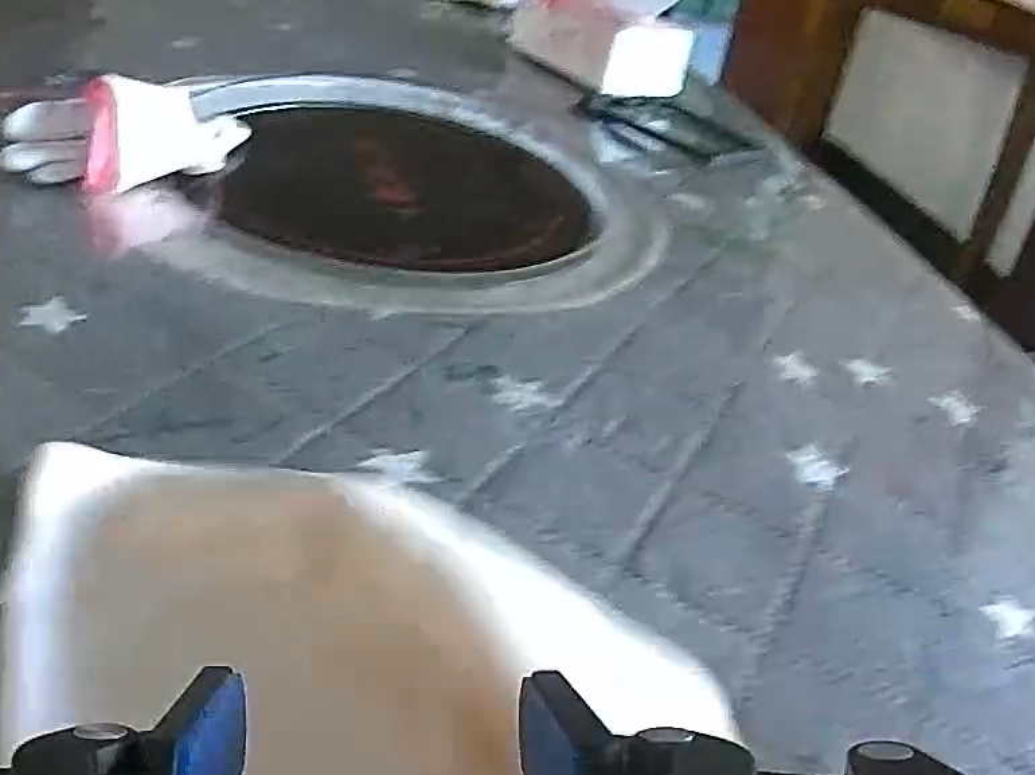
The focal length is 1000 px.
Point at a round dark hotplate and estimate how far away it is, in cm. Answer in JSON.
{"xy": [379, 187], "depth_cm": 51.9}
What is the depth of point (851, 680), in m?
0.28
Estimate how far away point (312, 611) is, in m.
0.26
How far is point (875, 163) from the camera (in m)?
2.46
